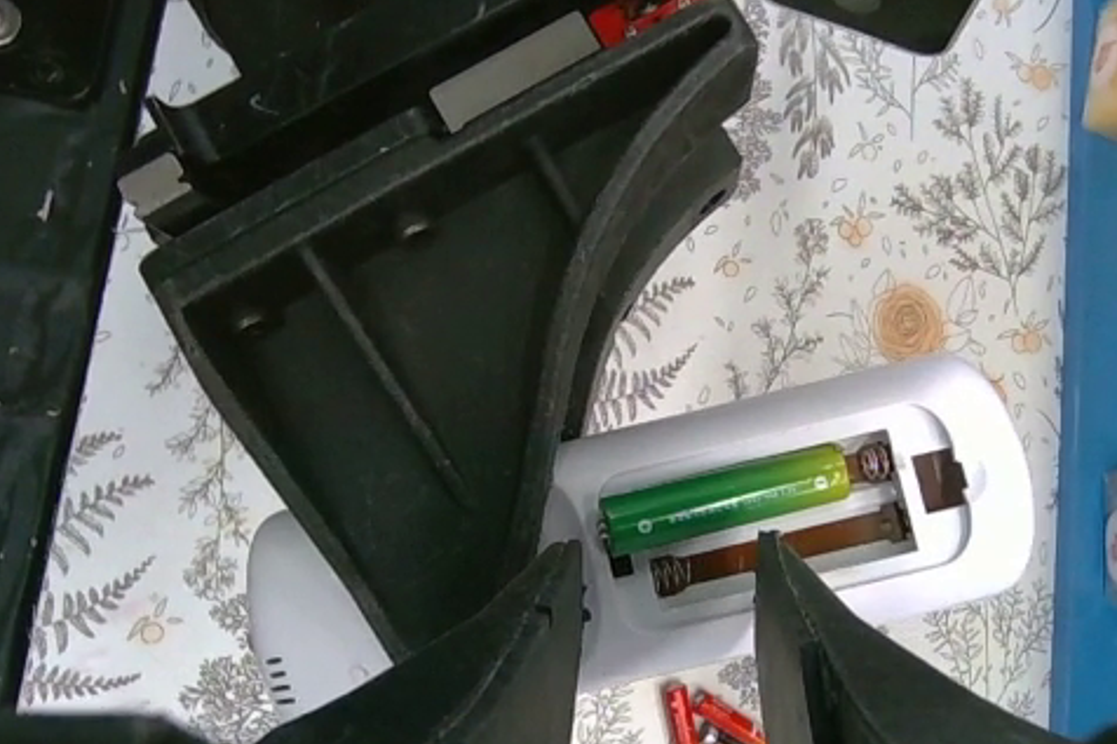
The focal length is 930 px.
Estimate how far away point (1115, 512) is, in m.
0.446
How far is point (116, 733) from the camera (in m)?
0.034
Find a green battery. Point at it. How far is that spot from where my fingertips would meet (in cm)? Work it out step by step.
Where the fingertips would meet: pixel (668, 561), depth: about 14.9 cm
Green battery: pixel (799, 479), depth: about 15.6 cm
Forward = object depth - fingertip depth = 15.6 - 14.9 = 0.7 cm
Right of the fingertips: about 2.2 cm
Down from the fingertips: about -1.3 cm
Distance = sqrt(forward^2 + right^2 + down^2) = sqrt(0.7^2 + 2.2^2 + (-1.3)^2) = 2.6 cm
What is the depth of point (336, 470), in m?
0.148
